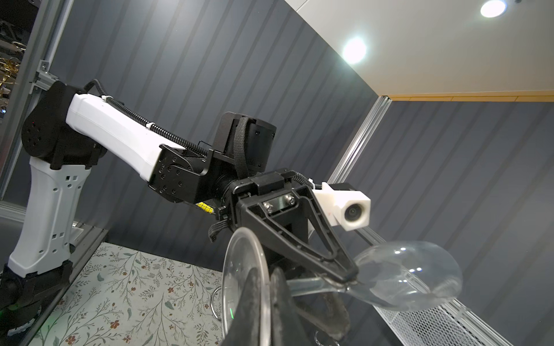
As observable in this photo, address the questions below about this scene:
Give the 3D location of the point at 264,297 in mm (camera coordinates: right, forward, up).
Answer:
(-1, 74, -46)

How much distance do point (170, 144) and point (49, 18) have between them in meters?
0.56

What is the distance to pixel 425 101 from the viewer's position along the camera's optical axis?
69.8 cm

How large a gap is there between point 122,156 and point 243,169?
0.18 meters

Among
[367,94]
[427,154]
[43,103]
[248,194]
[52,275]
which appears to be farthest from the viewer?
[367,94]

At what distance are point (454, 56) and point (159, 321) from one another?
3.345 ft

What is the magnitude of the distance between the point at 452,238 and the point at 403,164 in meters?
0.25

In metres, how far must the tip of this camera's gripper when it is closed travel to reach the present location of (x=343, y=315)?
0.08

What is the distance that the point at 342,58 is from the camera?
0.74 m

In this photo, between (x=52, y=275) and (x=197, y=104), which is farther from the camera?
(x=197, y=104)

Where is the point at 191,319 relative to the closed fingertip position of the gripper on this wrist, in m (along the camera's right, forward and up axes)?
(-0.222, 0.483, -0.371)

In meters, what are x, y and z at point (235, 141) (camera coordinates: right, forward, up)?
(-0.038, 0.229, 0.031)

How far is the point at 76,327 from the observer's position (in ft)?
1.40

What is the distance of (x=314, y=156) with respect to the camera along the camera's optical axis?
0.84m

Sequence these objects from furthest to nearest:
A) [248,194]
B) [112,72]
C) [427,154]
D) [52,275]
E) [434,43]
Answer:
[427,154] > [112,72] > [434,43] > [52,275] > [248,194]

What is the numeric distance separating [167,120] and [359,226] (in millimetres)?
637

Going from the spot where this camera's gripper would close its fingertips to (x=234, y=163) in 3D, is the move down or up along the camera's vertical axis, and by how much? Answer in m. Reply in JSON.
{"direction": "up", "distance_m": 0.057}

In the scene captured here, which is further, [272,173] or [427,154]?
[427,154]

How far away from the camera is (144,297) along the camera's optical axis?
1.831 feet

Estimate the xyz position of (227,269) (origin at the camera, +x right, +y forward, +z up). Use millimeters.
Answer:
(-28, 138, -67)

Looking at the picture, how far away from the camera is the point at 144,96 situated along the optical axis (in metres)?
0.60

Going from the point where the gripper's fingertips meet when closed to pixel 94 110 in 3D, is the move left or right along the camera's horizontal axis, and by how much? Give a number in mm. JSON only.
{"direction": "left", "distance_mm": 249}

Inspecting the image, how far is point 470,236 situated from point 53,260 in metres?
0.89

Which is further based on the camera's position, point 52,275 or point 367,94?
point 367,94

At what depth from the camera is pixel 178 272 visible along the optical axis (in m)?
0.69

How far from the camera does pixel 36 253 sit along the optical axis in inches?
13.00

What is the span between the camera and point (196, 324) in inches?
22.58
